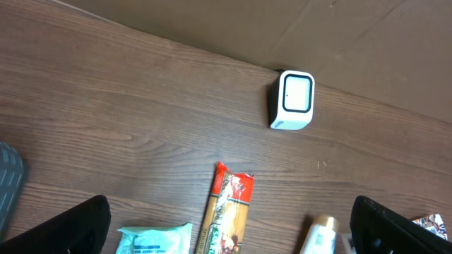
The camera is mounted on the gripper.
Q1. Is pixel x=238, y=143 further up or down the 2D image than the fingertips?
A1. up

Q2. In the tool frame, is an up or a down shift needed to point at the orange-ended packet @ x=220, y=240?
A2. down

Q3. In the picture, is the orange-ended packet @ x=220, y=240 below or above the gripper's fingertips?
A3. below

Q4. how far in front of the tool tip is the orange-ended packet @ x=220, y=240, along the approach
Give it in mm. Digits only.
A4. 221

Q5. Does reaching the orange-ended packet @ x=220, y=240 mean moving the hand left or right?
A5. left

